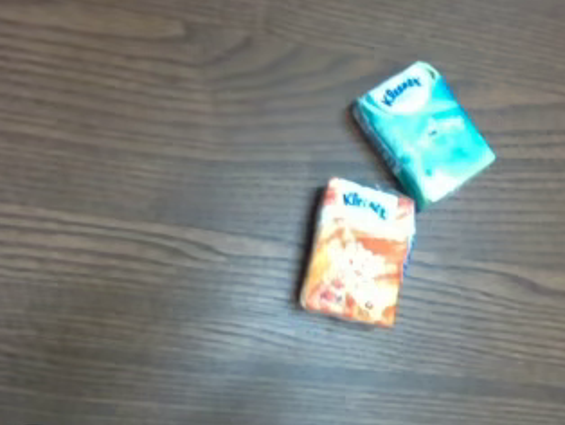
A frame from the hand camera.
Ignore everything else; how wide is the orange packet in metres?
0.052
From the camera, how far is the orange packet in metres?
0.319
